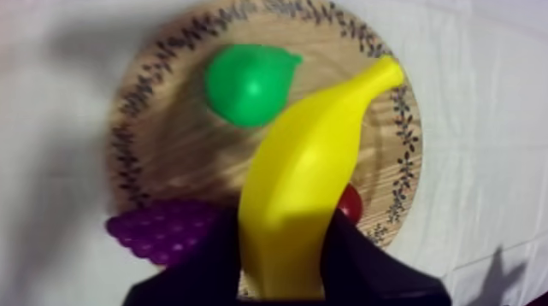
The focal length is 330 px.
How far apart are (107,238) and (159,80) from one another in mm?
169

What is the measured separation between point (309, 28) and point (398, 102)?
12.2 centimetres

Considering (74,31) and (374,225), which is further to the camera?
(374,225)

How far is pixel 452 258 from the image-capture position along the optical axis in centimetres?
39.7

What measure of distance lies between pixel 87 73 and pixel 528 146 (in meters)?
0.599

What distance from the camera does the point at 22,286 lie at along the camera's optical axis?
286 millimetres

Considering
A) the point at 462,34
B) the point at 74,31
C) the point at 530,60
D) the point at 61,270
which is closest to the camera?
the point at 74,31

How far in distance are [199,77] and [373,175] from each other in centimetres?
20.4

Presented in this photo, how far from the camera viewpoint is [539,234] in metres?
0.444

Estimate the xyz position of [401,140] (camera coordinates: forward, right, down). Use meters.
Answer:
(0.338, 0.137, -0.013)

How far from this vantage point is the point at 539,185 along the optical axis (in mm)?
426

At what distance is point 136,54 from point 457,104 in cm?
36.8

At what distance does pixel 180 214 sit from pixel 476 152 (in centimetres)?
36.9

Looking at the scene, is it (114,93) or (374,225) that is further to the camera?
(374,225)

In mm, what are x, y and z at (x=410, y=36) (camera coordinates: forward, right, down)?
(335, 155, -132)

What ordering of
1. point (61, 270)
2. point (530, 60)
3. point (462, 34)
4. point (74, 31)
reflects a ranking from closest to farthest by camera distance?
1. point (74, 31)
2. point (61, 270)
3. point (462, 34)
4. point (530, 60)

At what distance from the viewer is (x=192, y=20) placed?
275 mm

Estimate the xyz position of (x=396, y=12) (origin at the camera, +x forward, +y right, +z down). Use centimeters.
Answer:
(32.7, 13.6, -15.7)

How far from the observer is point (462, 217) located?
390 millimetres

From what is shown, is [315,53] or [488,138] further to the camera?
[488,138]

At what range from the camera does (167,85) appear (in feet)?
0.937

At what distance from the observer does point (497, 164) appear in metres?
0.394

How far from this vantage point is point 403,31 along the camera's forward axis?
1.090 feet
